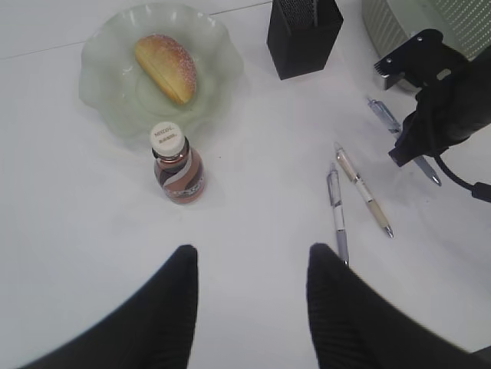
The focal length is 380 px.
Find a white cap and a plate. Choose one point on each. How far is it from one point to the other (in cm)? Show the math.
White cap: at (167, 140), depth ~ 36.1 cm
Plate: at (115, 86), depth ~ 54.3 cm
Gap across the image ~ 14.5 cm
Depth gap = 54.3 - 36.1 = 18.2 cm
Straight-line distance = sqrt(gap across the image**2 + depth gap**2) = sqrt(14.5**2 + 18.2**2) = 23.3 cm
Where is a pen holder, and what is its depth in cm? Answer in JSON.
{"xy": [299, 49], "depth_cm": 51.2}
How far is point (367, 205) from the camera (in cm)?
52.0
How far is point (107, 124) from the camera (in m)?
0.487
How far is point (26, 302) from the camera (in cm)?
46.2
